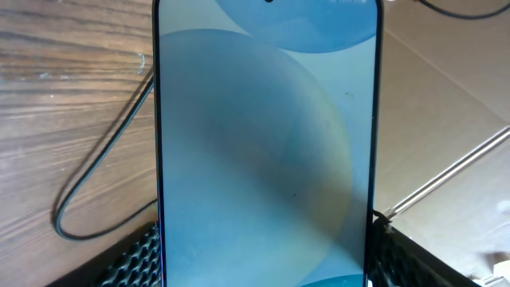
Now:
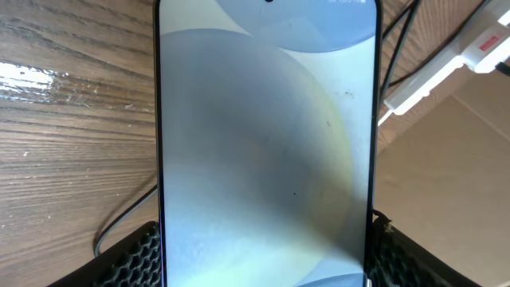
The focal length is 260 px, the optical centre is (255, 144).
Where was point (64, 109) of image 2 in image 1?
out of view
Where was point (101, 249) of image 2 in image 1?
[64, 228]
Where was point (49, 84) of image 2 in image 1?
out of view
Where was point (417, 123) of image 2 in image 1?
hidden
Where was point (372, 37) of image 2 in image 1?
moved
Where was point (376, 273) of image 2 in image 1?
on the gripper
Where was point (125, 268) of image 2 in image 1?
on the gripper
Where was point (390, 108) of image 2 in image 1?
hidden
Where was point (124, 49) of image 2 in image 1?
[16, 17]
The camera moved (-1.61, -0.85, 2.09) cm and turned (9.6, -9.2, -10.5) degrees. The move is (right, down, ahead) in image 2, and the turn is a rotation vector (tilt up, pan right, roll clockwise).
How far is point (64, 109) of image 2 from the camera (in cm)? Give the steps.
Same point in image 1: out of view, so can't triangulate
Depth ≈ 11.9 cm
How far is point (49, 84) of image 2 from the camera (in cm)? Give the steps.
Same point in image 1: out of view, so can't triangulate
Depth ≈ 10.7 cm
